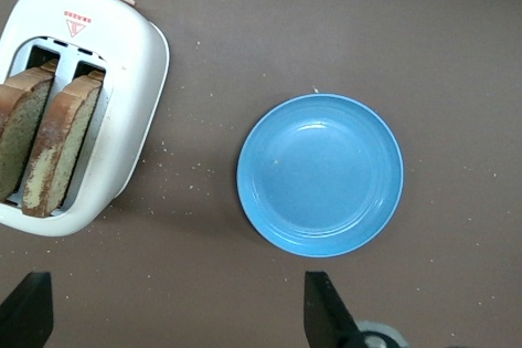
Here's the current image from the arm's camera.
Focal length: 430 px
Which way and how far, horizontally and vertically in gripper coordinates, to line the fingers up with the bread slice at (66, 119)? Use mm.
left: 86mm, up: 50mm

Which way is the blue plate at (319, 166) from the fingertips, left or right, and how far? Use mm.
right: 148mm

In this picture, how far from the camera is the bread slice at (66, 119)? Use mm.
approximately 294mm

